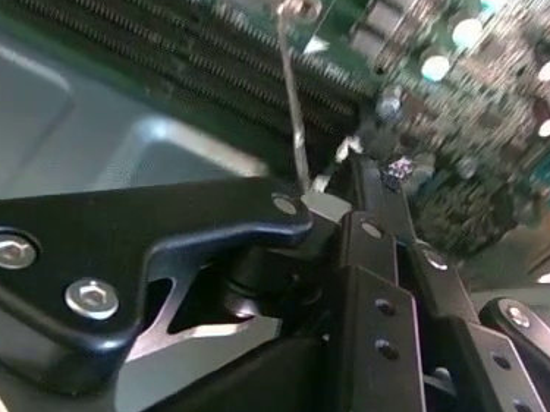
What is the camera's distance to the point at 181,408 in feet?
0.223

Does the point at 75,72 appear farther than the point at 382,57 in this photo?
Yes

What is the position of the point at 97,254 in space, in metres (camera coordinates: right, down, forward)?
(-0.024, 0.007, 0.081)

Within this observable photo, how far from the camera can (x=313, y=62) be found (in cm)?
19.9

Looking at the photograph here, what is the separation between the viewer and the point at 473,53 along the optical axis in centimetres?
18.7

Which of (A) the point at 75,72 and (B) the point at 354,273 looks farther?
(A) the point at 75,72

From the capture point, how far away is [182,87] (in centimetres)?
21.3

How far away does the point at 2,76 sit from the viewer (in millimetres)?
201

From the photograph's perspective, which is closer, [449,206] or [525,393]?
[525,393]

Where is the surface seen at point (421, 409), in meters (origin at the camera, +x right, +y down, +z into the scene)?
(0.019, 0.026, 0.073)

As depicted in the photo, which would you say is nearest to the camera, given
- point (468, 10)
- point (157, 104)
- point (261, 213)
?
point (261, 213)

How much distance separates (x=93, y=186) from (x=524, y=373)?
14.6cm

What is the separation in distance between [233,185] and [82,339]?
0.050 metres

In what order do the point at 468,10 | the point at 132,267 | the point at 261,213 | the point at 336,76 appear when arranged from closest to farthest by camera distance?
the point at 132,267 → the point at 261,213 → the point at 468,10 → the point at 336,76

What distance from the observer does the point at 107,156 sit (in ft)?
0.657

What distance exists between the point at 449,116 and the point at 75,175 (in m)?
0.128

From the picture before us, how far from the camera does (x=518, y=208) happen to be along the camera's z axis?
209 mm

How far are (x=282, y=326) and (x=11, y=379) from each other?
0.053 meters

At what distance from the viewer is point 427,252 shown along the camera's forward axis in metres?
0.125

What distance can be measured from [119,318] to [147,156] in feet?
0.477

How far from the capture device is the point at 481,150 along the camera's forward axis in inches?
8.30

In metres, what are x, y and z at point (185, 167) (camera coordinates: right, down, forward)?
(-0.033, -0.014, 0.219)

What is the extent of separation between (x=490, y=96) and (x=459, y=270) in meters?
0.085
